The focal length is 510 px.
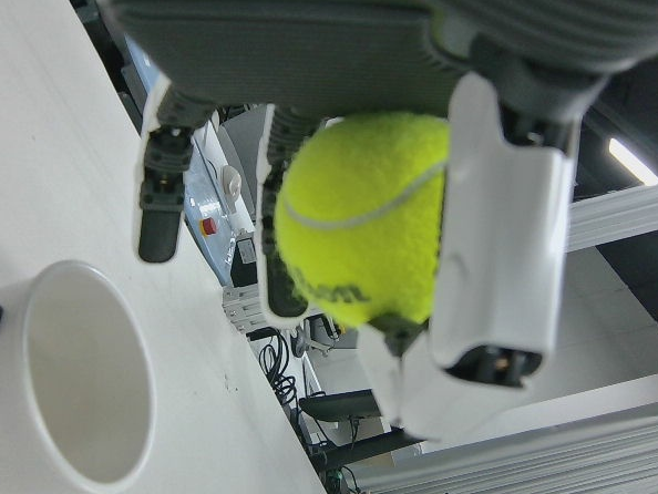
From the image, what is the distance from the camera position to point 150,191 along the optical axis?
179 millimetres

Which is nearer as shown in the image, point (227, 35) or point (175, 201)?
point (227, 35)

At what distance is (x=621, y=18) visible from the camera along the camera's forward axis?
59 mm

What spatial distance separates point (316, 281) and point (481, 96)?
57 millimetres

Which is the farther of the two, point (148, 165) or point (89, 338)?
point (89, 338)

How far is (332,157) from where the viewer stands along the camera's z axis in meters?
0.112

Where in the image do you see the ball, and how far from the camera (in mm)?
[366,218], 108 mm

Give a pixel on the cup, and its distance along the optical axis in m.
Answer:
(81, 384), 0.241 m

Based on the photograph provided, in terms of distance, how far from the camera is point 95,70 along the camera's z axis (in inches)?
20.07

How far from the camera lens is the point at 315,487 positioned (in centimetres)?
104.3

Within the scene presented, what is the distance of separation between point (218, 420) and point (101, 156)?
1.052 ft

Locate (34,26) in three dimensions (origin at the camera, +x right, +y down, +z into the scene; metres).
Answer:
(-0.241, -0.181, 0.413)

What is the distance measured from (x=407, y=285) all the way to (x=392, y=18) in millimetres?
55

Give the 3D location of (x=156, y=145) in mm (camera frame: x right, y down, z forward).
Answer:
(-58, -34, 170)

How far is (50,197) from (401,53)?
354 millimetres

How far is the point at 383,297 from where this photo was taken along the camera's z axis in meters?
0.113

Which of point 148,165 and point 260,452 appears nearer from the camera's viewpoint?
point 148,165

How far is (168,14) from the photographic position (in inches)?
3.20

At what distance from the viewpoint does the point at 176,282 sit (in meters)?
0.576
